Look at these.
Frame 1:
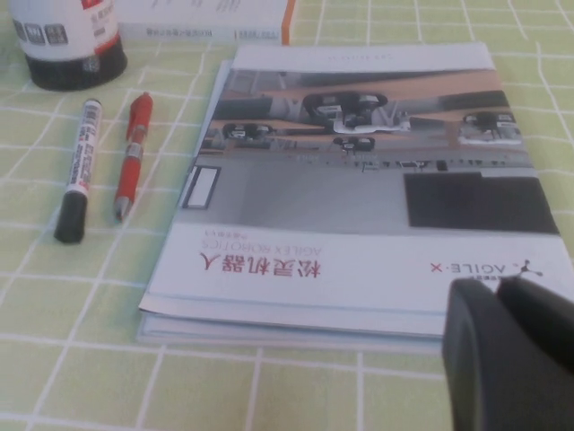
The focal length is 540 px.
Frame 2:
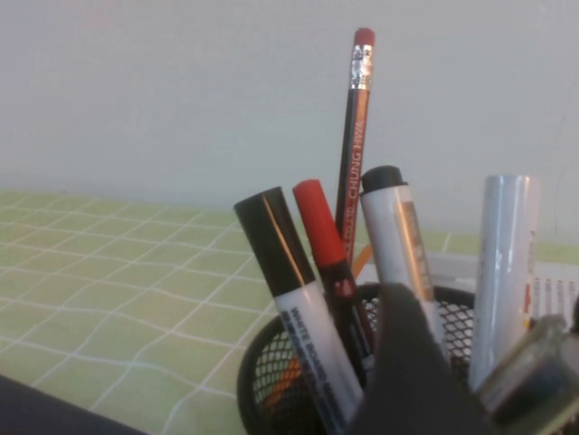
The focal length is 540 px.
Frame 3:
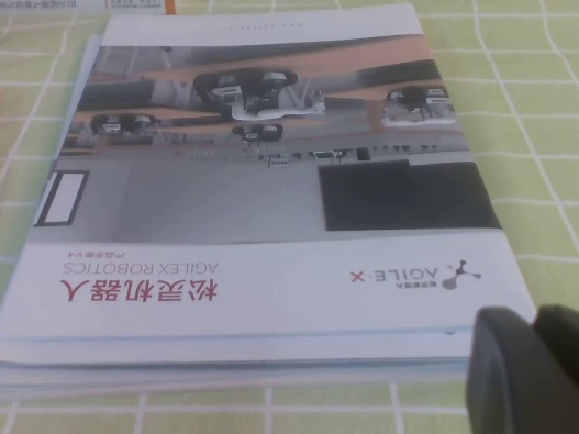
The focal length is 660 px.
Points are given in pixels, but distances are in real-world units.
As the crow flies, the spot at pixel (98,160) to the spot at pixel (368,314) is 16.3cm.
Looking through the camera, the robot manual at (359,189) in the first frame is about 33.1cm away.
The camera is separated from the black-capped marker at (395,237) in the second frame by 17.0cm.
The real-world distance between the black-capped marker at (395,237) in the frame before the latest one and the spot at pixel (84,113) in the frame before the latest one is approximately 52.4cm.
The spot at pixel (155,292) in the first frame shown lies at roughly 27.6cm from the camera.
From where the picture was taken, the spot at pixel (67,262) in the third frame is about 28.6cm away.
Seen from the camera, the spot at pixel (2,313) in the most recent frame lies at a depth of 26.5cm.
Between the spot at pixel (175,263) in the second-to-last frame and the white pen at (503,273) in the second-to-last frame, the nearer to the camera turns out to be the white pen at (503,273) in the second-to-last frame.
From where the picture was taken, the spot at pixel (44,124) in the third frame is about 38.4cm away.
